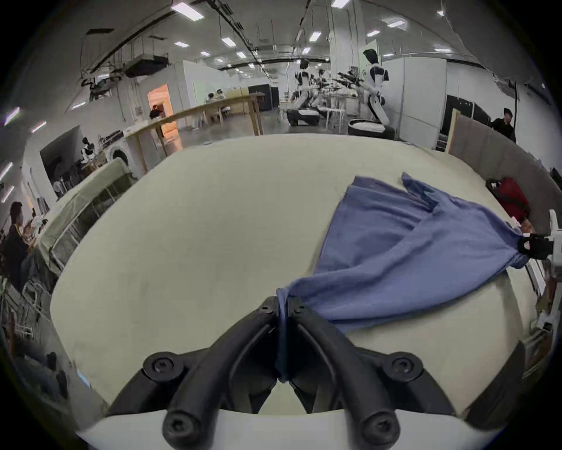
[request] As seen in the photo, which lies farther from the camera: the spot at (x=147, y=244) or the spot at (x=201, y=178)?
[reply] spot at (x=201, y=178)
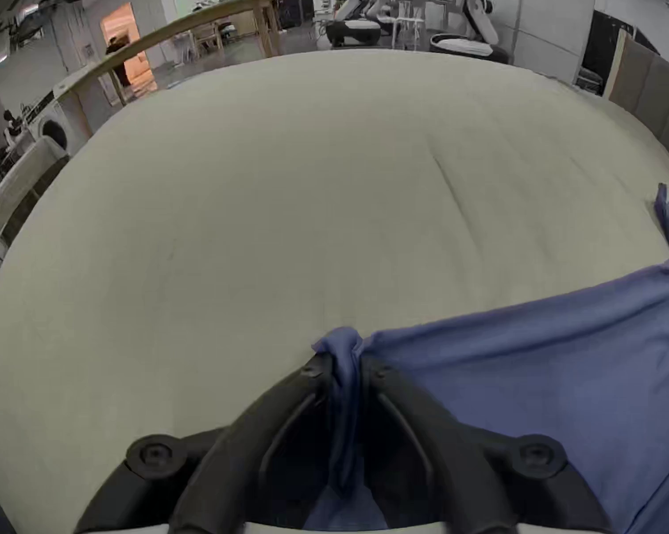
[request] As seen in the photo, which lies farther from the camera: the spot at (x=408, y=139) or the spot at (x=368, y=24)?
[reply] spot at (x=368, y=24)
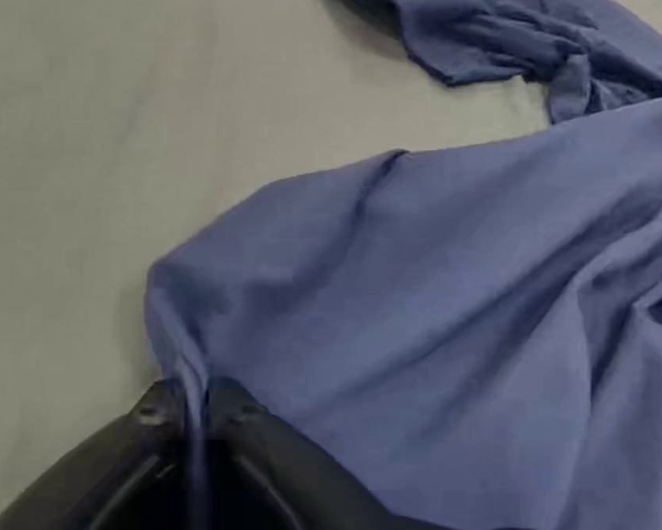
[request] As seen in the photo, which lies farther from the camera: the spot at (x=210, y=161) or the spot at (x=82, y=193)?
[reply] spot at (x=210, y=161)
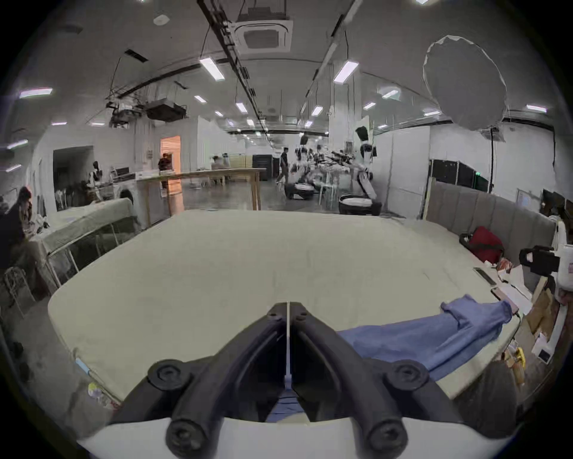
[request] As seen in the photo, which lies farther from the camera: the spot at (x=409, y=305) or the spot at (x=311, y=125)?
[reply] spot at (x=311, y=125)
